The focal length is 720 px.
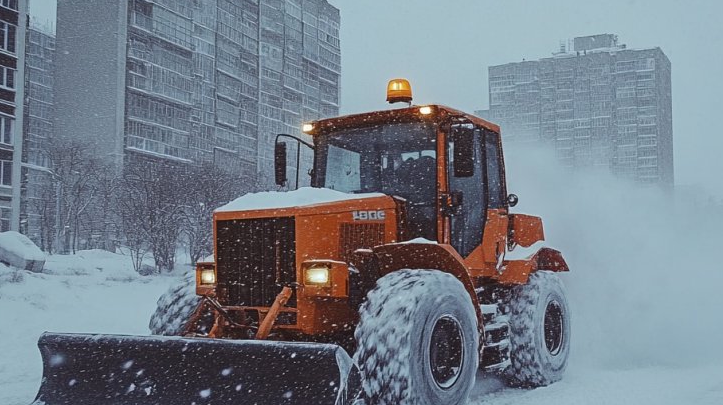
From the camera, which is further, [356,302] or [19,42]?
[19,42]

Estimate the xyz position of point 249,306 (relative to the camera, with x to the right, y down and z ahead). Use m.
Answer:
(-0.93, 0.87, 6.21)

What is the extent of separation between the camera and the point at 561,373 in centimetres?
806

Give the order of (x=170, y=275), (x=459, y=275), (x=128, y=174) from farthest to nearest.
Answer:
(x=128, y=174)
(x=170, y=275)
(x=459, y=275)

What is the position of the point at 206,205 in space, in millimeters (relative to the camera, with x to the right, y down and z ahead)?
(-6661, 125, 32122)

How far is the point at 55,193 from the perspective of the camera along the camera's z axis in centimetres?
5351

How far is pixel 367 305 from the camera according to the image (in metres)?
5.62

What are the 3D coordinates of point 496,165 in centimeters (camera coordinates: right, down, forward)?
(152, -41, 801)

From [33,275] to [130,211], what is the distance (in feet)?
33.8

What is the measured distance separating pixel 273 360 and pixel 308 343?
32 centimetres

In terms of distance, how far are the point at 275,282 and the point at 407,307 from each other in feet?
4.04

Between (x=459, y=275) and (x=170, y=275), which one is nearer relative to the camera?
(x=459, y=275)

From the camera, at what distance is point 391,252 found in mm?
6299

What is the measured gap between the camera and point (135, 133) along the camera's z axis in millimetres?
56854

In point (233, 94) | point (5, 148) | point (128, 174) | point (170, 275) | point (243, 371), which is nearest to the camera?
point (243, 371)

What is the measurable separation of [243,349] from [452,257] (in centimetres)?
201

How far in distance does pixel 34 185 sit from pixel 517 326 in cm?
6804

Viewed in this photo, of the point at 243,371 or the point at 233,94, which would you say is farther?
the point at 233,94

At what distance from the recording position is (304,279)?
5.81 meters

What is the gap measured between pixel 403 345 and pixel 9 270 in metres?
17.4

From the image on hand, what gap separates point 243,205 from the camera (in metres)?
6.39

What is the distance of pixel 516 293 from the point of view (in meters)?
7.85

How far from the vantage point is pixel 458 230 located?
7.13 m
